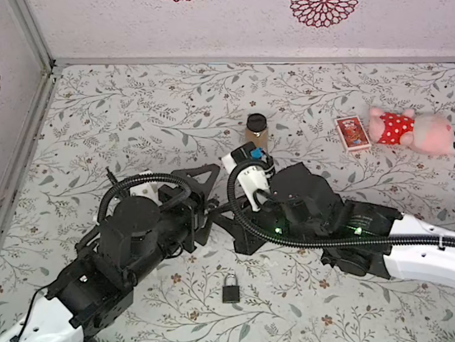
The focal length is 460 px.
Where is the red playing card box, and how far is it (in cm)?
(351, 130), 107.0 cm
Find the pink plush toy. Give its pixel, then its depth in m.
(433, 134), 1.008 m
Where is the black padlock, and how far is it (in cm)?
(229, 293), 85.0 cm
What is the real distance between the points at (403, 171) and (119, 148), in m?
0.643
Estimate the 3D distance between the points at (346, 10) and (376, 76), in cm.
18.9
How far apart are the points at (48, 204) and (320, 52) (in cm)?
77.6
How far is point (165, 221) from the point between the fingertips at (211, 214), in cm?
9.8
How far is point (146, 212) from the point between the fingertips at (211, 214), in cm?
17.5
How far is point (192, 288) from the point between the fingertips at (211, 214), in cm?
21.8
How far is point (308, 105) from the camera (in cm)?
114.6
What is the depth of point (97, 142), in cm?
107.1
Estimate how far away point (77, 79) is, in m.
1.197
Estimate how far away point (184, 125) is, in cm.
110.7
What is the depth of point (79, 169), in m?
1.030
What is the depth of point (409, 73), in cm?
122.0
